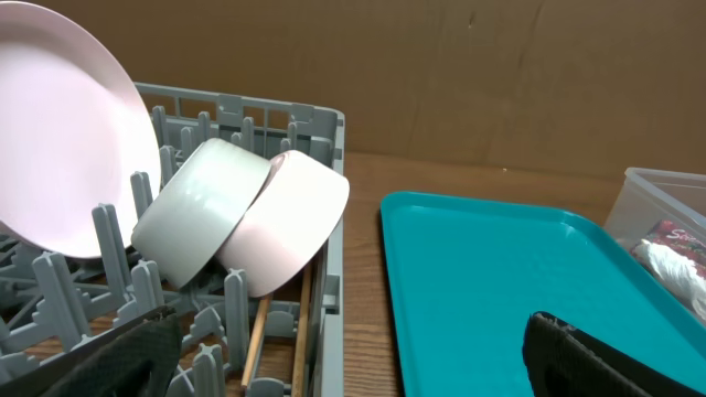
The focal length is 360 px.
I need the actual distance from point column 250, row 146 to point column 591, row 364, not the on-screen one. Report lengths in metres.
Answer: 0.434 m
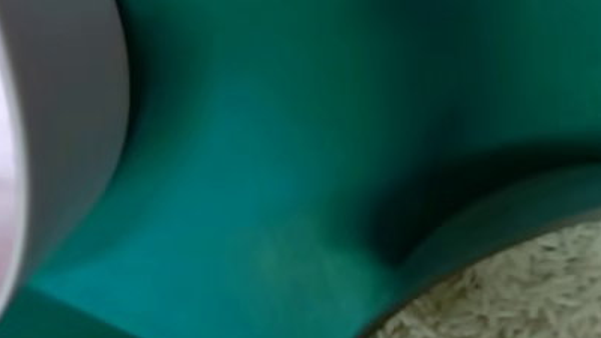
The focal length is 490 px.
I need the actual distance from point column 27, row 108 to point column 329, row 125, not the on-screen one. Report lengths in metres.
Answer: 0.060 m
